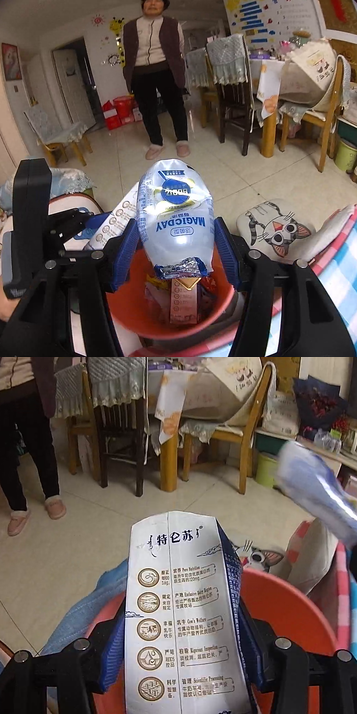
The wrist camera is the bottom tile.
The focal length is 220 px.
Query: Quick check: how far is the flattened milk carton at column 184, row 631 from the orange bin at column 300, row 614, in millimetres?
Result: 163 millimetres
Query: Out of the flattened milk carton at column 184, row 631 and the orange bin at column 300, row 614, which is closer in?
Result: The flattened milk carton
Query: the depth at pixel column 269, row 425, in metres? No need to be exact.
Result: 1.32 metres
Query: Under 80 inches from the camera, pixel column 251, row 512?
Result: Yes
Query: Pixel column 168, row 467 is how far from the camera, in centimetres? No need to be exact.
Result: 129 centimetres
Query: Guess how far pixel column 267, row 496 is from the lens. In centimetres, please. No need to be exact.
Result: 143 centimetres
